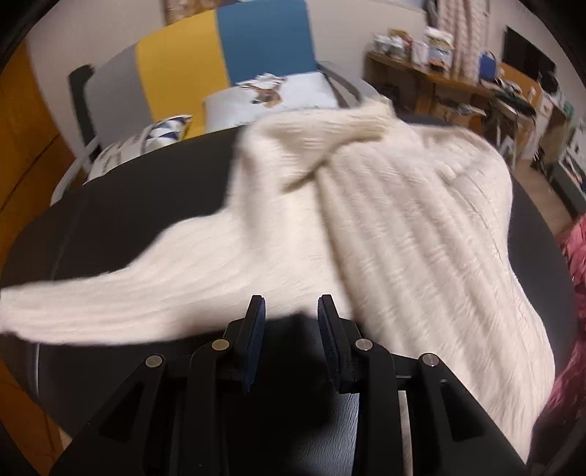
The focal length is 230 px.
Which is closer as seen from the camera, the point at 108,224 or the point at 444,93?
the point at 108,224

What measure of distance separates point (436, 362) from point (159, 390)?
0.099 m

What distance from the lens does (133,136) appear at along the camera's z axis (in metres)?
0.689

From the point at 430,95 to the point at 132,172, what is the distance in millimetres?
1059

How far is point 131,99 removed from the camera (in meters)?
0.667

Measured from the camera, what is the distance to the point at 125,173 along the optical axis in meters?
0.374

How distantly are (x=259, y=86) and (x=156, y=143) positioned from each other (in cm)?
41.5

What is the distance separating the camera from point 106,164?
0.622 meters

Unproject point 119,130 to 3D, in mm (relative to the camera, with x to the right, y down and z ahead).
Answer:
(-818, -551, 750)

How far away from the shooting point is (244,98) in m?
0.644

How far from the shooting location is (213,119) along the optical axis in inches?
26.55

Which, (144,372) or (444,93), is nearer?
(144,372)

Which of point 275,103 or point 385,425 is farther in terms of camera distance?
point 275,103

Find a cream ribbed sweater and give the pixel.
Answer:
(410, 234)

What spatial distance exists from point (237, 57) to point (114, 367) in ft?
3.282

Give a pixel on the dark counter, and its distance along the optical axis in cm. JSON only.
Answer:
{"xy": [121, 205], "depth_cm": 30.8}

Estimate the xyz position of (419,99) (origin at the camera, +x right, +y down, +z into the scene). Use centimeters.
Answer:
(54.7, -61.3, 68.5)

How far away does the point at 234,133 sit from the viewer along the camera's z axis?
14.87 inches

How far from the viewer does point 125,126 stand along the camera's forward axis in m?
0.748
